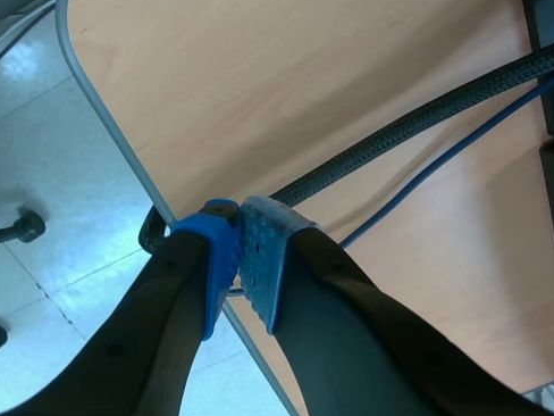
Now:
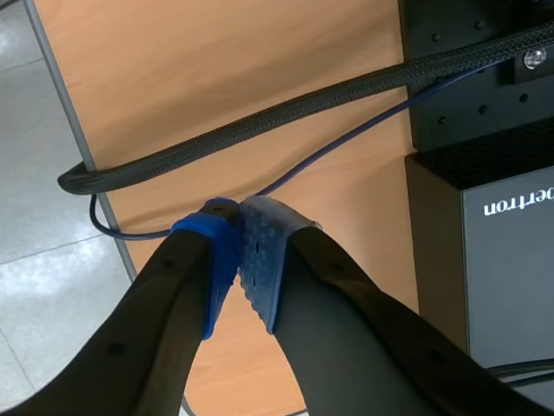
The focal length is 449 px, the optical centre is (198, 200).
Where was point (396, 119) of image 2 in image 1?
[526, 108]
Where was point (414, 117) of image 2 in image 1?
[548, 101]
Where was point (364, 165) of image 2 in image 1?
[488, 166]
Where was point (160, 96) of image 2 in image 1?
[239, 139]
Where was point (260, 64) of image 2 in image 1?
[350, 79]
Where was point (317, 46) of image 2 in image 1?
[416, 43]
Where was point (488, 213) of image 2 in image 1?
out of view
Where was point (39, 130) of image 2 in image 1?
[85, 146]
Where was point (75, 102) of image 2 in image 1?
[146, 165]
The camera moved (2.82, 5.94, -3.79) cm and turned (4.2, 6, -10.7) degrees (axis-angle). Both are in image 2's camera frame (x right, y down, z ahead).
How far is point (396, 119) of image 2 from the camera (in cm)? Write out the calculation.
Same point in image 1: (526, 108)
Lens distortion: small
Corrected for the turn = (526, 108) rotated by (-4.2, -6, 10.7) degrees = (464, 200)
Disparity in y = 200 - 119 = 81 px
Pixels from centre = 200 - 200 = 0 px
Depth = (focal length * move down - pixels from centre * move ahead) / disparity = (449 * 5.94 - 0 * (-3.79)) / 81 = (2667.06 - 0) / 81 = 2667.06 / 81 = 32.9 cm
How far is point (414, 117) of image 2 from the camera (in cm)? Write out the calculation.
Same point in image 1: (548, 101)
Lens distortion: small
Corrected for the turn = (548, 101) rotated by (-4.2, -6, 10.7) degrees = (484, 198)
Disparity in y = 198 - 117 = 81 px
Pixels from centre = 198 - 200 = -2 px
Depth = (focal length * move down - pixels from centre * move ahead) / disparity = (449 * 5.94 - (-2) * (-3.79)) / 81 = (2667.06 - 7.58) / 81 = 2659.48 / 81 = 32.8 cm
